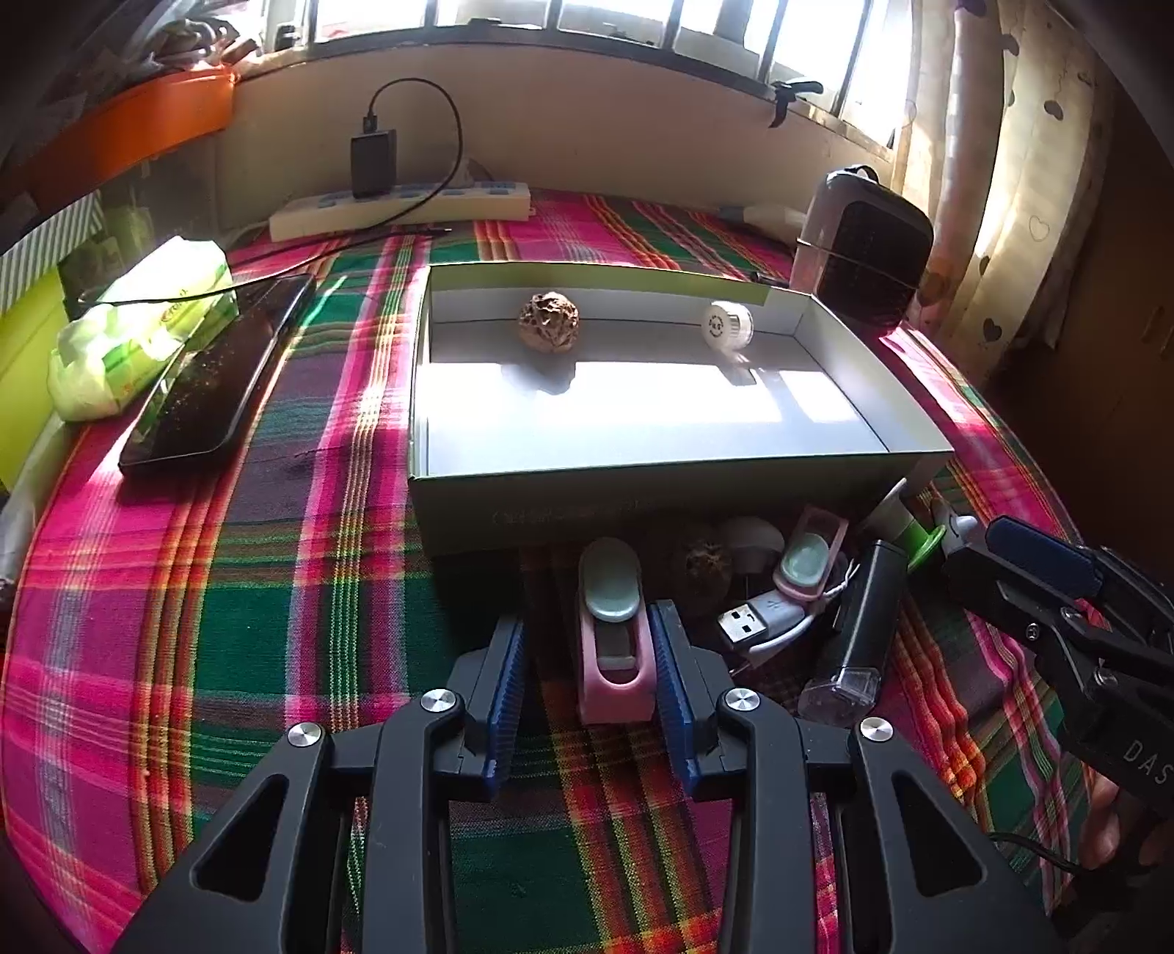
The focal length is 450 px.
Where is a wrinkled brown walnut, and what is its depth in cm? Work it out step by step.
Position in the image: (549, 322)
Edges: (517, 322), (579, 322)
Size in pixels = 579 - 517 = 62 px
Physical size ≈ 2.9 cm
Distance = focal length * physical size / size in pixels = 450 * 2.9 / 62 = 21.0 cm
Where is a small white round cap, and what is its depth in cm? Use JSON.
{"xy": [726, 325], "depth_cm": 22.7}
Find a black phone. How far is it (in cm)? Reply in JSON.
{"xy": [213, 381], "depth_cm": 15.7}
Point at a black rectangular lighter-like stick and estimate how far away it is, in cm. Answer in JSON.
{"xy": [858, 631], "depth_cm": 11.3}
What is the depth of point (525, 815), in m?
0.094
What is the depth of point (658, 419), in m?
0.194
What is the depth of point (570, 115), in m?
0.384
